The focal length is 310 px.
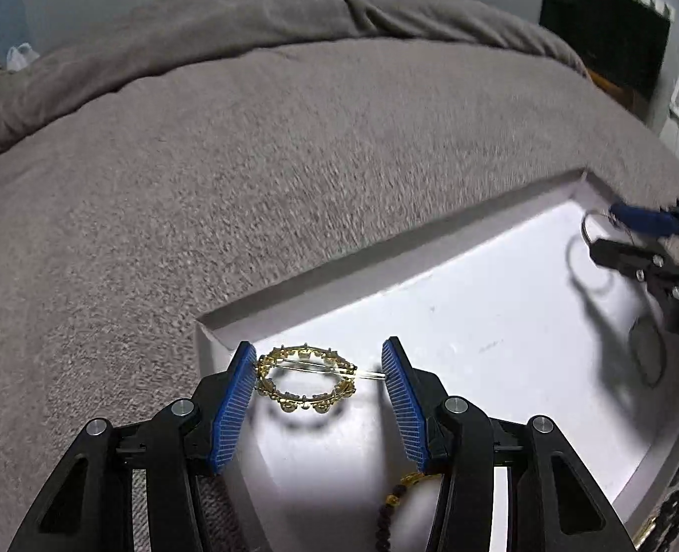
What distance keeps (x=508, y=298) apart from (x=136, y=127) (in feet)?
1.372

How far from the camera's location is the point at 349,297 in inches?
5.98

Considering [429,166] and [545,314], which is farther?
[429,166]

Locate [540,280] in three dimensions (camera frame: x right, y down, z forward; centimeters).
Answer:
(12.6, 0.3, 16.3)

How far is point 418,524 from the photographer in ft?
0.316

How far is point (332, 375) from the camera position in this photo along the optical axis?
0.137 metres

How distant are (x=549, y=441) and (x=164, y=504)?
8.8 cm

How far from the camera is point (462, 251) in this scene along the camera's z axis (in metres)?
0.171

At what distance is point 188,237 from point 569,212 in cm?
28.6

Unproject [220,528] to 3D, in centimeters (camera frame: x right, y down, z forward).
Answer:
(-5.0, 11.1, 9.3)

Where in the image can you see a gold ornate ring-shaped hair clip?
(306, 380)

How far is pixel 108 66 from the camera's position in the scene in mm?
353

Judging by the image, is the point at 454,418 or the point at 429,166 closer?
the point at 454,418

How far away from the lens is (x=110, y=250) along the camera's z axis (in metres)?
0.179

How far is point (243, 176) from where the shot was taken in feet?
0.716

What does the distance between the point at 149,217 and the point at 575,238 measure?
0.320m

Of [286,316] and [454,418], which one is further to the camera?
[286,316]

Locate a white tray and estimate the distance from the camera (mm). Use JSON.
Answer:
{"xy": [496, 332], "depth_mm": 147}

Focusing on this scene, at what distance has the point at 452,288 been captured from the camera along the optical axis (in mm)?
162
